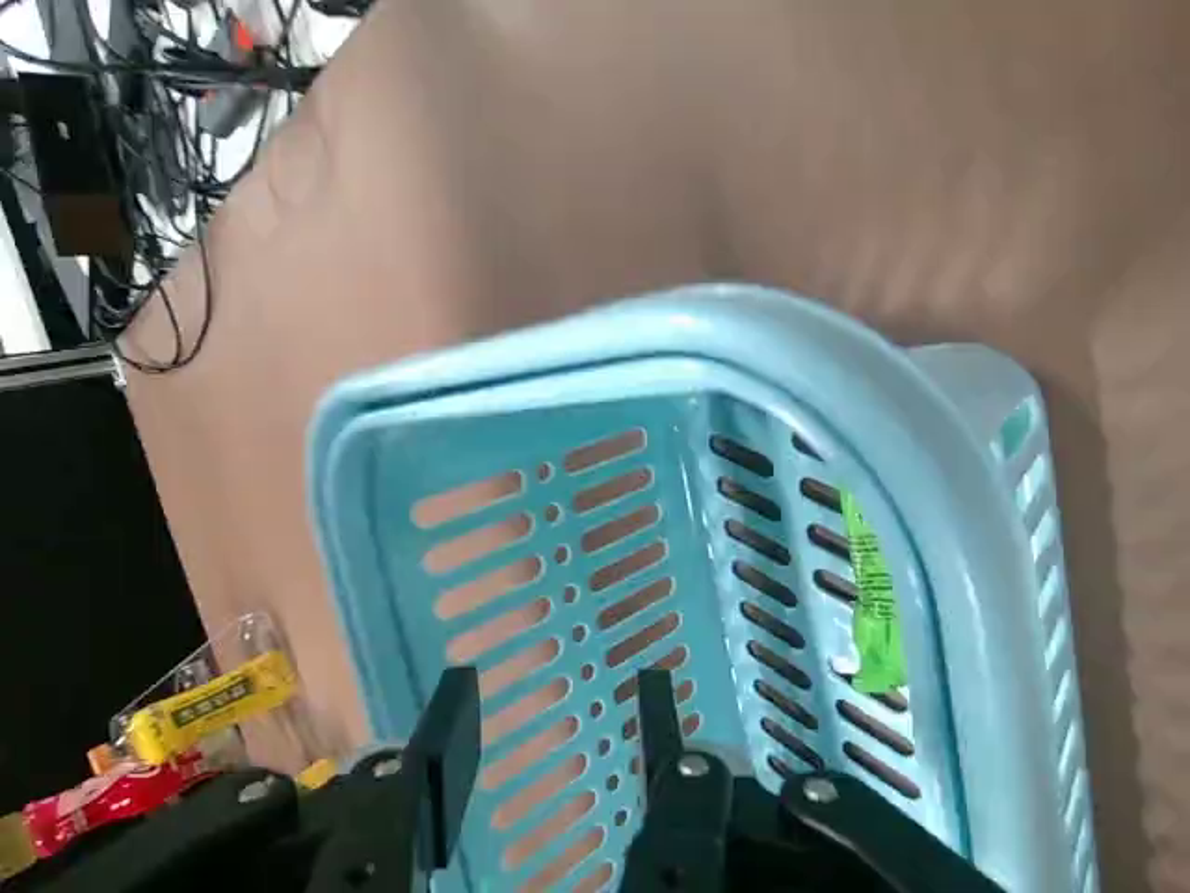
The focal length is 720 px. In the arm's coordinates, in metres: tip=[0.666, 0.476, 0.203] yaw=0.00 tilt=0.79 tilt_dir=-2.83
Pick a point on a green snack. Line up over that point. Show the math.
Green snack: at (874, 622)
Spot straight below the gripper: (914, 467)
Offset right in the picture: about 0.005 m, after correcting for the viewing angle (in raw pixels, the point is left of the landing spot)
Offset up in the picture: about -0.053 m
Picture right, in the arm's axes = (cos(yaw), sin(yaw)) = (cos(0.00), sin(0.00)) = (1.000, 0.000)
Picture up, in the arm's axes = (-sin(yaw), cos(yaw)) = (0.000, 1.000)
Move = offset right * picture right + offset up * picture up = 0.005 * (1.000, 0.000) + (-0.053) * (0.000, 1.000) = (0.005, -0.053) m
Goal = tip + move = (0.666, 0.476) + (0.005, -0.053) = (0.671, 0.423) m
Distance to move = sqrt(0.005^2 + (-0.053)^2) = 0.053 m
Lined up before moving (within 0.02 m)? 0.053 >= 0.02, so no
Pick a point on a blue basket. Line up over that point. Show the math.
Blue basket: at (571, 503)
Spot straight below the gripper: (914, 467)
Offset right in the picture: about -0.120 m
Offset up in the picture: about -0.026 m
Picture right, in the arm's axes = (cos(yaw), sin(yaw)) = (cos(0.00), sin(0.00)) = (1.000, 0.000)
Picture up, in the arm's axes = (-sin(yaw), cos(yaw)) = (0.000, 1.000)
Move = offset right * picture right + offset up * picture up = -0.120 * (1.000, 0.000) + (-0.026) * (0.000, 1.000) = (-0.120, -0.026) m
Goal = tip + move = (0.666, 0.476) + (-0.120, -0.026) = (0.546, 0.450) m
Distance to move = sqrt((-0.120)^2 + (-0.026)^2) = 0.123 m
Lined up before moving (within 0.02 m)? 0.123 >= 0.02, so no
